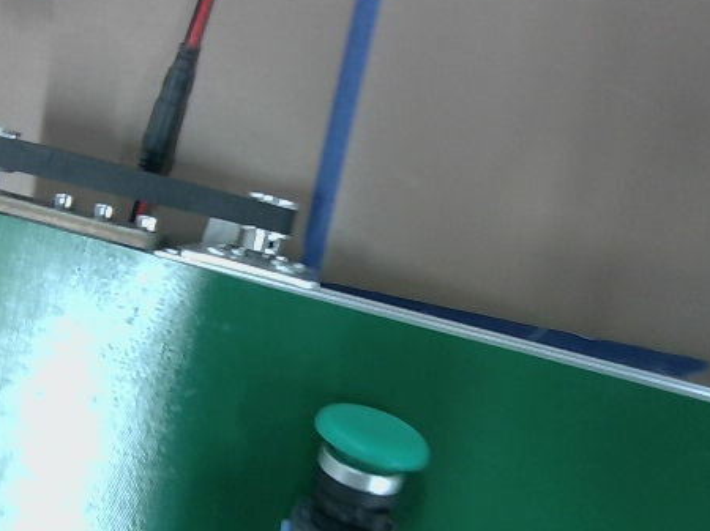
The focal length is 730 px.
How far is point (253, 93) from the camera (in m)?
0.303
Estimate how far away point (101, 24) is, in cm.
29.6
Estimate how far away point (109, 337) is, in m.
0.247
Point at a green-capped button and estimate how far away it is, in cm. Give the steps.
Pixel: (374, 440)
Endpoints: (315, 417), (426, 463)
Size in pixels = √((426 - 315)² + (463 - 417)²) = 120 px
True size ≈ 4.1 cm
Distance from the camera = focal length · true size / size in pixels = 730 · 4.1 / 120 = 24.9 cm
